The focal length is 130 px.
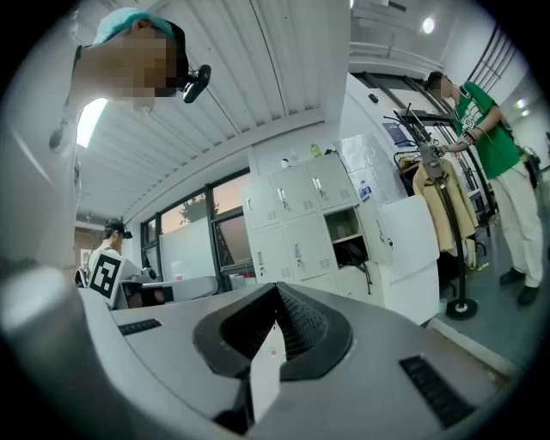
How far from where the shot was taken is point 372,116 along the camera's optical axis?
53.77 inches

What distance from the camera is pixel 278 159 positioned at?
5.260 ft

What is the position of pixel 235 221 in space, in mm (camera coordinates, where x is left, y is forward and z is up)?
(599, 1900, -29)

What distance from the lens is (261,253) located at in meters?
0.972

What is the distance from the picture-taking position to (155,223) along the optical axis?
7.774ft

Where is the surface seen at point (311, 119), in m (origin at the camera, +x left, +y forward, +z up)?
(-0.492, 1.496, 1.384)

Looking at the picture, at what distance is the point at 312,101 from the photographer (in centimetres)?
138.0

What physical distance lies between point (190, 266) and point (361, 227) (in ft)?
8.403

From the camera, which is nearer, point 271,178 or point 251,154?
point 271,178

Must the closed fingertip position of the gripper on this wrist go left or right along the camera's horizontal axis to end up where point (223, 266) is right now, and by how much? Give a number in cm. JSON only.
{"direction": "left", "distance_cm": 77.6}

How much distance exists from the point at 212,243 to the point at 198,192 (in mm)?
1067

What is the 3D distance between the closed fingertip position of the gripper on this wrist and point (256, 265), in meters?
0.923

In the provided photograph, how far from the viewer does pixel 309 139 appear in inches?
60.83

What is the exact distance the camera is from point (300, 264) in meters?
0.889

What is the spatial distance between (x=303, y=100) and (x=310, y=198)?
1.483 m

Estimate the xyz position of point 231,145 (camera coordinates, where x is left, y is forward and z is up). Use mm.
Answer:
(654, 1718, 1092)

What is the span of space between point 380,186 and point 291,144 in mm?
1221

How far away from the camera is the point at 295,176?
1.017 m

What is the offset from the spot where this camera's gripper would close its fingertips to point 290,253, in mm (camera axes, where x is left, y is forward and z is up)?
(-110, 815, -192)

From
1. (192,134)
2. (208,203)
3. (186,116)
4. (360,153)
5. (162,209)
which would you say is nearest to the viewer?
(360,153)

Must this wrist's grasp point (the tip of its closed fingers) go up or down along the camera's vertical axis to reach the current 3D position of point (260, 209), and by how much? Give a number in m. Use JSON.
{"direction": "up", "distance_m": 0.135}

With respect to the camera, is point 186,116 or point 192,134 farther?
point 192,134

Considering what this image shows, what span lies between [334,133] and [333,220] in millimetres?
1204

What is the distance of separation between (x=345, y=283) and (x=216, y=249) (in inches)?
68.07

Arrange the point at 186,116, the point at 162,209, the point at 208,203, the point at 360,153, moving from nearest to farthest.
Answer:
1. the point at 360,153
2. the point at 186,116
3. the point at 208,203
4. the point at 162,209

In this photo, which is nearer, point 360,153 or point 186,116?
point 360,153

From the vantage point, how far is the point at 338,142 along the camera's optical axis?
3.202ft
